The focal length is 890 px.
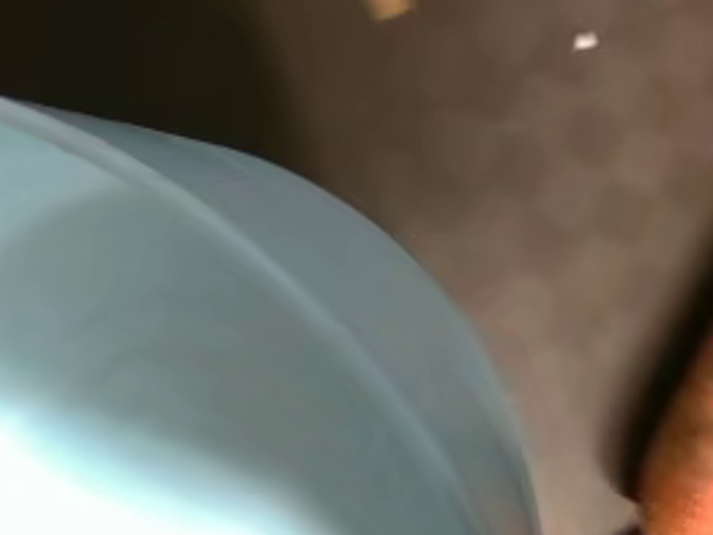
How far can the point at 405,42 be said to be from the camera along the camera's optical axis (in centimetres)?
17.0

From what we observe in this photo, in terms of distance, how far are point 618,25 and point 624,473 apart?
3.79 inches

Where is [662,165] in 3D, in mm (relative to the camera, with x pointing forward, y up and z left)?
(180, 22, -65)

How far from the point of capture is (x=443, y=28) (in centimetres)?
17.0

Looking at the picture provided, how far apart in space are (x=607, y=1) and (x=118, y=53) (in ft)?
0.30

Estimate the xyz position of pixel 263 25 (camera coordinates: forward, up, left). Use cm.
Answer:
(16.6, 4.3, 1.6)

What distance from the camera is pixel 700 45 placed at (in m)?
0.18

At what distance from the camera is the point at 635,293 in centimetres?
18.3

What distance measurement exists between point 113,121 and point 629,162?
98 mm

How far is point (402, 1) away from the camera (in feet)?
0.55

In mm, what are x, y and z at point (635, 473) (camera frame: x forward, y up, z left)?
(189, -46, -62)

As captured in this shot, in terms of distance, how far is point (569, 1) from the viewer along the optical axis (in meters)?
0.17

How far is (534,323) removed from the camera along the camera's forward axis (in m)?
0.18

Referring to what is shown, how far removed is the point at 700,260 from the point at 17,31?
0.450 feet

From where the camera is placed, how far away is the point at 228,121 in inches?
6.57

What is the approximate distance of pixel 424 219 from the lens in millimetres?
174

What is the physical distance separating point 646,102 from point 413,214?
0.178 feet
